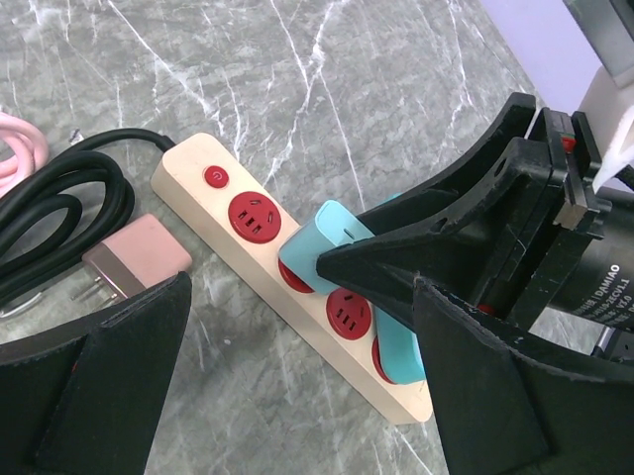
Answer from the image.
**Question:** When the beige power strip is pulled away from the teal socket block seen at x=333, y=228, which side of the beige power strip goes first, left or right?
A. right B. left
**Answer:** B. left

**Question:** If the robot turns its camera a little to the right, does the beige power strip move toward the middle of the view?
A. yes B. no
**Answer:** B. no

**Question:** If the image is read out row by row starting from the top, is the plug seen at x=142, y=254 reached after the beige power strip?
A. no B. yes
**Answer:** B. yes

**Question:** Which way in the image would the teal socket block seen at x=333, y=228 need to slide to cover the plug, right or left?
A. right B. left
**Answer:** B. left

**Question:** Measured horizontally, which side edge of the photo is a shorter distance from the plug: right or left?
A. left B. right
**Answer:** A. left

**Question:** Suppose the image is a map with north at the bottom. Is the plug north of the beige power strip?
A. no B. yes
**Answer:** B. yes

